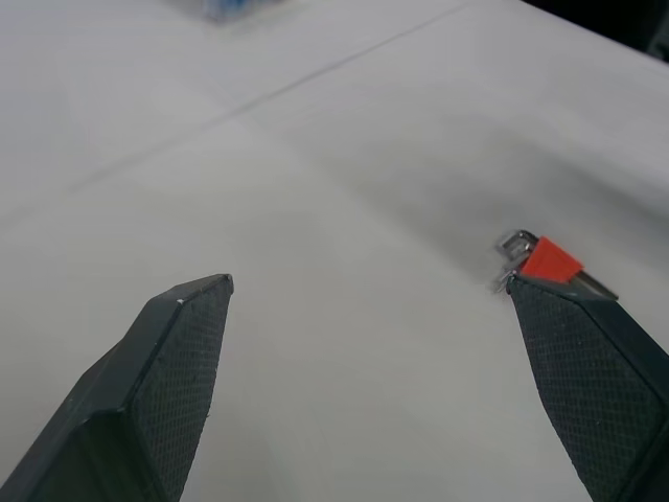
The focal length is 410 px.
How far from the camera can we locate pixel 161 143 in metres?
0.25

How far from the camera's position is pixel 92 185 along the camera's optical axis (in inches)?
8.57

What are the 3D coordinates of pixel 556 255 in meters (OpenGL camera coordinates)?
(0.127, -0.002, -0.238)

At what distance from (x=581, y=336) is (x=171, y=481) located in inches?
2.94

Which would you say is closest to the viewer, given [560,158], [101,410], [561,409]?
[101,410]

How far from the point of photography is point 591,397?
71 millimetres

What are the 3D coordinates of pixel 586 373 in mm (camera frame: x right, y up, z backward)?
(44, -21, -72)

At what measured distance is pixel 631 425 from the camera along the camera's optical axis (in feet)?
0.20

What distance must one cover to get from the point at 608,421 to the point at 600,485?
11 mm

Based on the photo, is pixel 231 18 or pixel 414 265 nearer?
pixel 414 265

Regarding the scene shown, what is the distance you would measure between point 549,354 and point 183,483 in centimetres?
7.4

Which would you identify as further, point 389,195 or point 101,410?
point 389,195

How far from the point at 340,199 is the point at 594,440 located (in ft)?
0.64

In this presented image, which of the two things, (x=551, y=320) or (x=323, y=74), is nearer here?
(x=551, y=320)

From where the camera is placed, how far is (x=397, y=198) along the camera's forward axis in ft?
0.85

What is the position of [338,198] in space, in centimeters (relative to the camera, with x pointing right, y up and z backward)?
(0.2, 3.2, -24.9)

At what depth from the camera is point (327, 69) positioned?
13.90 inches

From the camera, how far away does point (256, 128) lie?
0.28m

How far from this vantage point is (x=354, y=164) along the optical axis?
274mm

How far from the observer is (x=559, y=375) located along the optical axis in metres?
0.08

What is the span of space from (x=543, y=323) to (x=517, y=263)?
166 mm

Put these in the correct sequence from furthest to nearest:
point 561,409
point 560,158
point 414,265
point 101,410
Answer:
point 560,158
point 414,265
point 561,409
point 101,410
